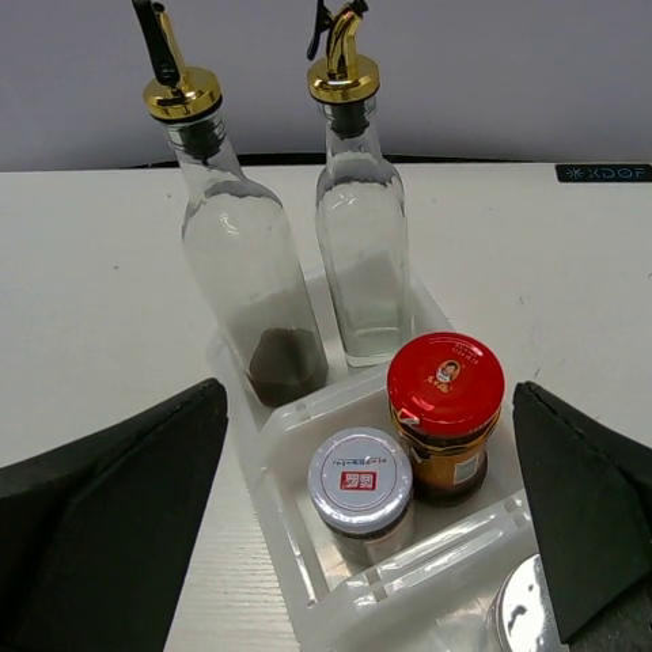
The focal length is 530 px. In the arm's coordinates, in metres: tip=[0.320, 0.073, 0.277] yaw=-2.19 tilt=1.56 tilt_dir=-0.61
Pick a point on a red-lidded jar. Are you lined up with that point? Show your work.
Red-lidded jar: at (447, 387)
Where the gripper would land, going straight down: (405, 570)
Gap right in the picture ≈ 0.028 m
Gap up in the picture ≈ 0.079 m
Picture right, in the arm's axes = (cos(yaw), sin(yaw)) = (cos(-2.19), sin(-2.19)) = (-0.580, -0.814)
Picture up, in the arm's axes = (-sin(yaw), cos(yaw)) = (0.814, -0.580)
Move = gap right · picture right + gap up · picture up = 0.028 · (-0.580, -0.814) + 0.079 · (0.814, -0.580) = (0.048, -0.069) m
Target = tip + move = (0.320, 0.073) + (0.048, -0.069) = (0.368, 0.004) m
Distance to move = √(0.048² + (-0.069)²) = 0.084 m
Lined up (within 0.02 m)? 0.084 ≥ 0.02, so no
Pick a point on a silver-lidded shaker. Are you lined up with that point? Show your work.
Silver-lidded shaker: at (359, 482)
Where the gripper would land, going straight down: (405, 570)
Gap right in the picture ≈ -0.025 m
Gap up in the picture ≈ 0.042 m
Picture right, in the arm's axes = (cos(yaw), sin(yaw)) = (cos(-2.19), sin(-2.19)) = (-0.580, -0.814)
Picture up, in the arm's axes = (-sin(yaw), cos(yaw)) = (0.814, -0.580)
Move = gap right · picture right + gap up · picture up = -0.025 · (-0.580, -0.814) + 0.042 · (0.814, -0.580) = (0.049, -0.004) m
Target = tip + move = (0.320, 0.073) + (0.049, -0.004) = (0.369, 0.069) m
Distance to move = √(0.049² + (-0.004)²) = 0.049 m
Lined up (within 0.02 m)? 0.049 ≥ 0.02, so no
